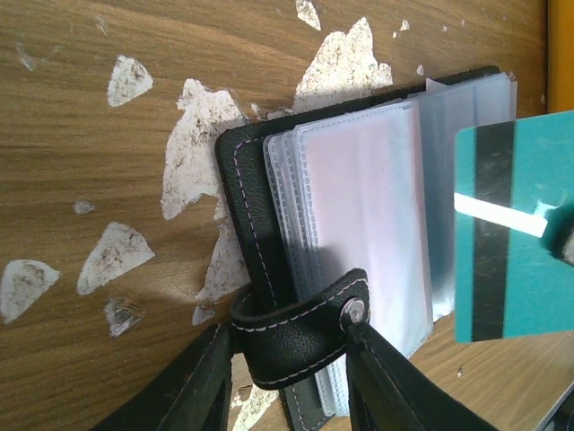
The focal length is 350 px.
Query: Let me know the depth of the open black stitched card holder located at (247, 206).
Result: 9.2 centimetres
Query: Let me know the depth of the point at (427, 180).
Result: 13.0 centimetres
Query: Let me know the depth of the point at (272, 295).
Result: 9.7 centimetres
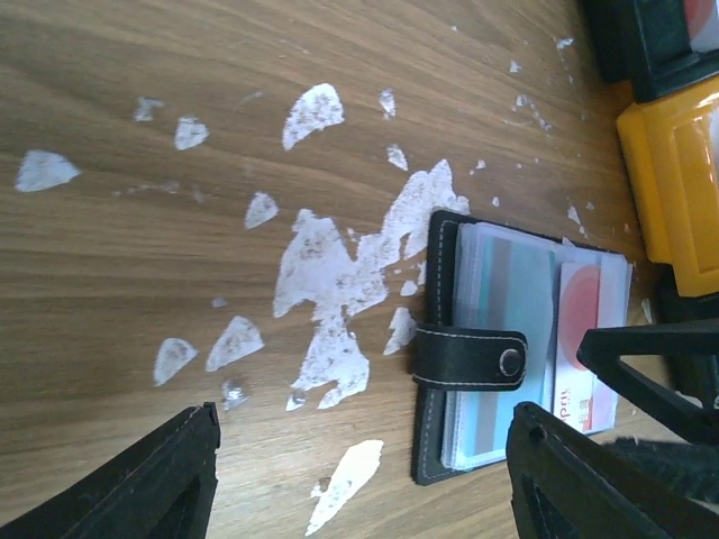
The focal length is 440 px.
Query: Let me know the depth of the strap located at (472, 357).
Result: 15.2 centimetres
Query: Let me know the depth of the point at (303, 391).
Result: 13.7 centimetres
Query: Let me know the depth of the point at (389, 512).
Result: 16.0 centimetres
